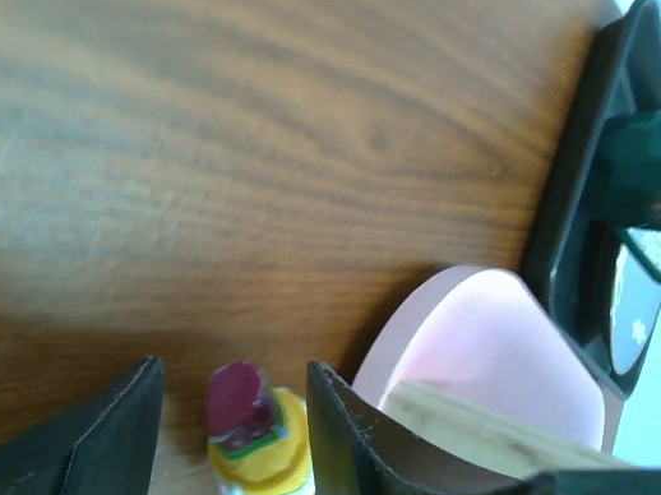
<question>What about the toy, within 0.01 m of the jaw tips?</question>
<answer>nope</answer>
